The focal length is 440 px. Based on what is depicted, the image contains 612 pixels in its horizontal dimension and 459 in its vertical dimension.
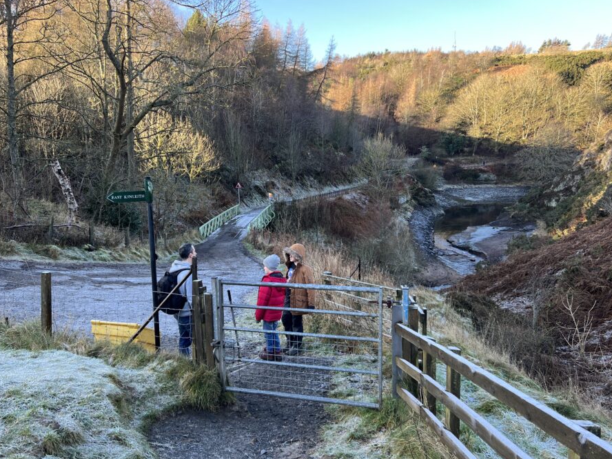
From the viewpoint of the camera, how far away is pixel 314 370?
600cm

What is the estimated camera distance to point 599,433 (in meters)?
2.06

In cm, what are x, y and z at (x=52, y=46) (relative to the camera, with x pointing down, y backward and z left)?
(-801, -1881, 1113)

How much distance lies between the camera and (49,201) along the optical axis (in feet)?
65.0

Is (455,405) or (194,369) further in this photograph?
(194,369)

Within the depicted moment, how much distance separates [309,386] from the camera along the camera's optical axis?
5.49 metres

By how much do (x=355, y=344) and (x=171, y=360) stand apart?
8.87 feet

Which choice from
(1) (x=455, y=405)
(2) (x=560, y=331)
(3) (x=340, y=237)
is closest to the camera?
(1) (x=455, y=405)

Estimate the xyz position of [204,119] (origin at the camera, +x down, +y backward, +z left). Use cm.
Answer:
(-943, -3725, 874)

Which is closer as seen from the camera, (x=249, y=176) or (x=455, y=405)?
(x=455, y=405)

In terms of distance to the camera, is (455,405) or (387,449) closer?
(455,405)

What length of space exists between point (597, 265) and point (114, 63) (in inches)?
673

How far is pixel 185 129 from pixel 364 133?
5592 centimetres

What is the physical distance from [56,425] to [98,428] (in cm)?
38

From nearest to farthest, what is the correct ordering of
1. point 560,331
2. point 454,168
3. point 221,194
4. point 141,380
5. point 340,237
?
point 141,380
point 560,331
point 340,237
point 221,194
point 454,168

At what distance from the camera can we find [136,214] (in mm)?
21542

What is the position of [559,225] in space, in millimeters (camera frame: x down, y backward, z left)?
(-291, -29000, -16490)

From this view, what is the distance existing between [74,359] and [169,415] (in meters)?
1.40

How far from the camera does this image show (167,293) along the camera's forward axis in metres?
6.07

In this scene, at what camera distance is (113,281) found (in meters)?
12.7

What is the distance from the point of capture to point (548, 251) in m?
17.0

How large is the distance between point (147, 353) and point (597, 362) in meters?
8.92

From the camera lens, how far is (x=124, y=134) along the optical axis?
16670mm
